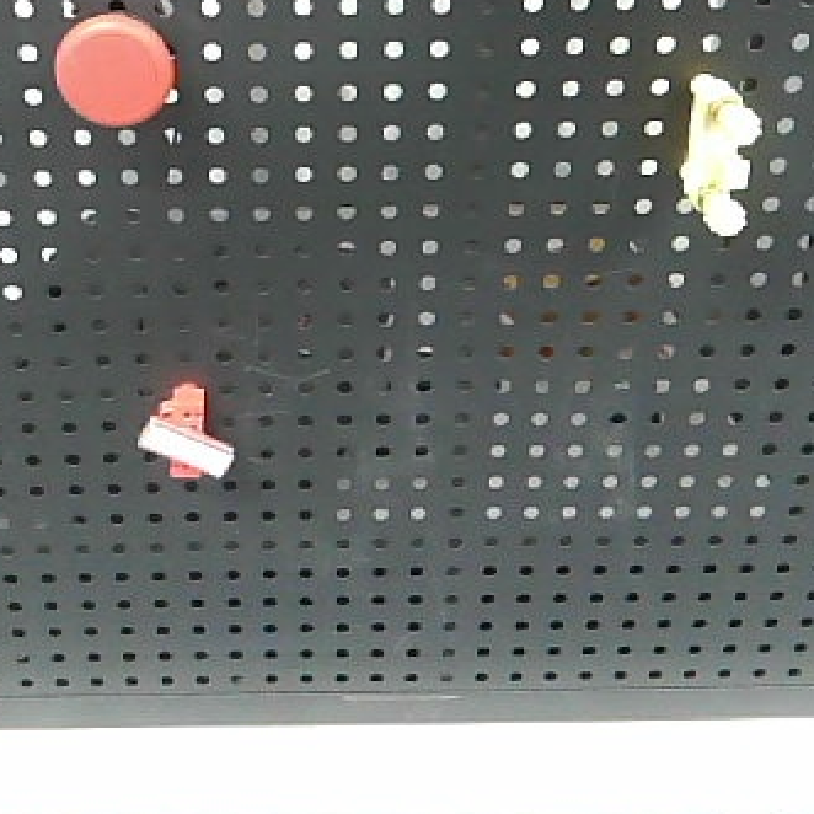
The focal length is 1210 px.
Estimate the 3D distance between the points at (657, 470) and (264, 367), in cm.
17.1
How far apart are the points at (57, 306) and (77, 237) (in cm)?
3.1
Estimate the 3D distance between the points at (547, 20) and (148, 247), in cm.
16.6
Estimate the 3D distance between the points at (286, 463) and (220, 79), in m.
0.17
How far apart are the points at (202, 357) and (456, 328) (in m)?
0.10
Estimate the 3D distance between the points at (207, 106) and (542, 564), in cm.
25.1
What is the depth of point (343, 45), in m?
0.42
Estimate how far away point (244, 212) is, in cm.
44.7
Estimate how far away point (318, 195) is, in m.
0.45
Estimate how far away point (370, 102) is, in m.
0.43
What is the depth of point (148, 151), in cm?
43.5
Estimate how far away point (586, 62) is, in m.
0.42
